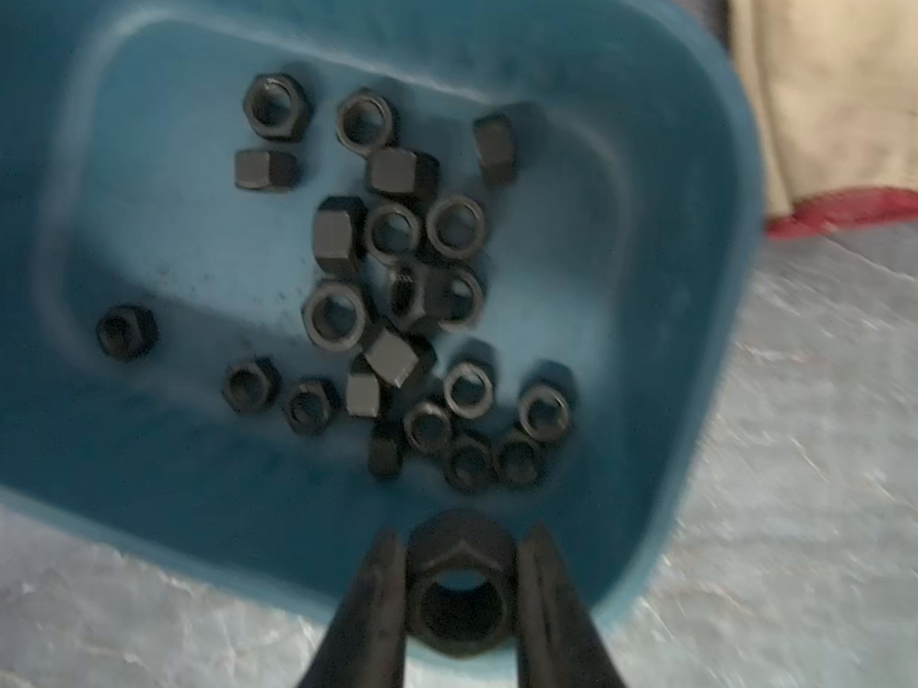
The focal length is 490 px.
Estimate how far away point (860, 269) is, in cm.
17.0
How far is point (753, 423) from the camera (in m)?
0.175
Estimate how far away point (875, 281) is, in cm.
16.9
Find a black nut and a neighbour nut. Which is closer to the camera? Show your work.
Black nut: pixel (458, 620), depth ≈ 8.8 cm
Neighbour nut: pixel (267, 171), depth ≈ 16.8 cm
Depths: 8.8 < 16.8
Answer: black nut
